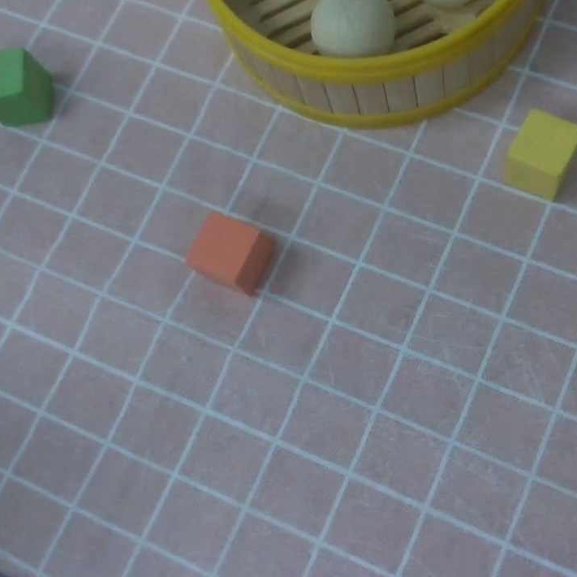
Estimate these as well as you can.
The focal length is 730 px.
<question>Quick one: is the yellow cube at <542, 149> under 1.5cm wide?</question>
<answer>No</answer>
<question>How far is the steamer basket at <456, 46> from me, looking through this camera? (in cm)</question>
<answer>42.5cm</answer>
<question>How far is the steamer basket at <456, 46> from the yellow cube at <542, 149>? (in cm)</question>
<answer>7.7cm</answer>
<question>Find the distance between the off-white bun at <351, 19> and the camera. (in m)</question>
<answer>0.436m</answer>
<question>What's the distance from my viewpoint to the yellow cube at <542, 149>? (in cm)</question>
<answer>42.9cm</answer>
